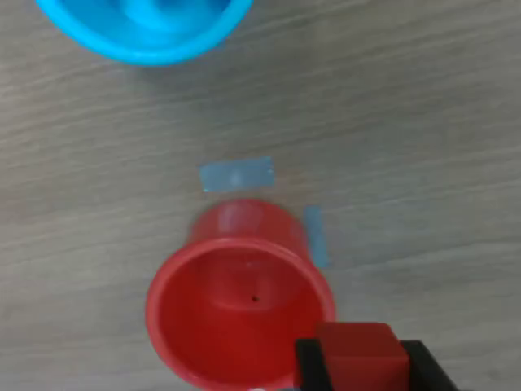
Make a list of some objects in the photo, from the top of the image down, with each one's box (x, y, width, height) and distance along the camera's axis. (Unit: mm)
1. blue bowl: [37, 0, 216, 66]; 255 mm
2. blue tape strip: [199, 156, 75, 36]; 300 mm
3. red cup: [146, 200, 189, 191]; 322 mm
4. blue tape strip: [304, 205, 27, 63]; 309 mm

